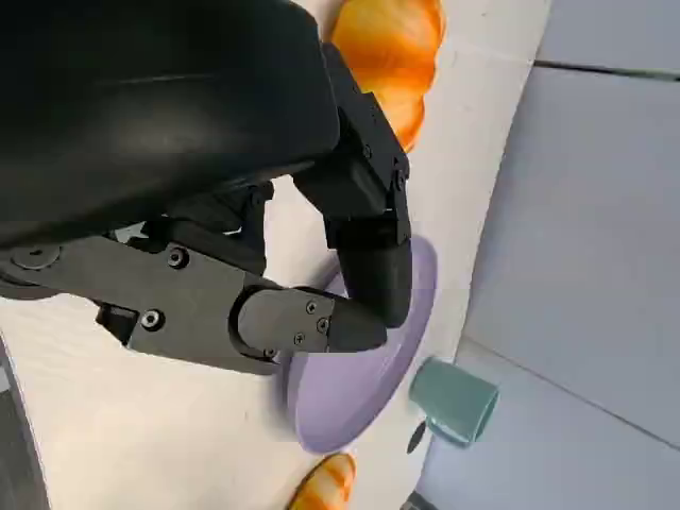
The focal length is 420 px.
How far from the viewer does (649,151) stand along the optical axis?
43.1 centimetres

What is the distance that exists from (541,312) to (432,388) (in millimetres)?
177

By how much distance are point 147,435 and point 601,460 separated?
0.587 metres

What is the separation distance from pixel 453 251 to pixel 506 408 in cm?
30.1

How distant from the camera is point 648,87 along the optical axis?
41.9 centimetres

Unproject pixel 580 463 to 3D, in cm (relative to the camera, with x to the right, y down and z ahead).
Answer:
(32.6, 28.9, 57.4)

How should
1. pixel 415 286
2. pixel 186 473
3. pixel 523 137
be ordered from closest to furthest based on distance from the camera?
pixel 186 473
pixel 415 286
pixel 523 137

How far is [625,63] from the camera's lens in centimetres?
42.9

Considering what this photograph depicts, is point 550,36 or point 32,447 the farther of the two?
point 550,36

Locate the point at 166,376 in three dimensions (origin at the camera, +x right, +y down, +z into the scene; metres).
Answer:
(-0.092, 0.062, 0.213)

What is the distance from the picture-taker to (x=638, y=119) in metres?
0.431

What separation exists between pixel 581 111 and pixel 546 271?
0.196 metres

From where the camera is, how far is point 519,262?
1.826ft

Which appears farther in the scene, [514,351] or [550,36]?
[514,351]

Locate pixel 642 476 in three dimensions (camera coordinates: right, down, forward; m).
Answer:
(0.374, 0.279, 0.522)

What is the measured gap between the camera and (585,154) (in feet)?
1.543

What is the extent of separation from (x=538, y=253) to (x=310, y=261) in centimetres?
37.4

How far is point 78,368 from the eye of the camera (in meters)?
0.173

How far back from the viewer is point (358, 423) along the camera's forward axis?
1.291 ft

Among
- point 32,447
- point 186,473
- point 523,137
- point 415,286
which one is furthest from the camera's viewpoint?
point 523,137

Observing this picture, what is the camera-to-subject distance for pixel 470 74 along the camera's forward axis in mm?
369

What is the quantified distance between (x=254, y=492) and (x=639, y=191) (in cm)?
48.0

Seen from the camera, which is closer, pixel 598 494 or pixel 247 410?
pixel 247 410
